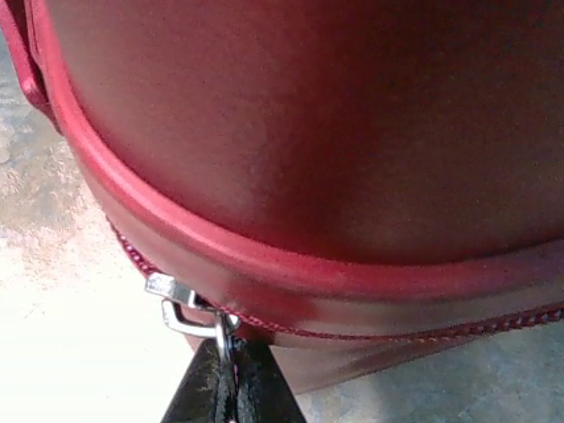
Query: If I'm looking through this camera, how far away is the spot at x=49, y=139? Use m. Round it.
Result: The camera is 0.23 m from the spot at x=49, y=139.
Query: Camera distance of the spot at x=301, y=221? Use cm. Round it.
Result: 7 cm from the camera.
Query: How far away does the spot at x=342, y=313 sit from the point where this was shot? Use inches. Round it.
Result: It's about 3 in away.
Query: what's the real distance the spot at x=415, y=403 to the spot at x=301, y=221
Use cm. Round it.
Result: Close to 15 cm.
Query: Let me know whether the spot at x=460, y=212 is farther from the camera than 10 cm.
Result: No.
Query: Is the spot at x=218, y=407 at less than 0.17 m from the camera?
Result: Yes.
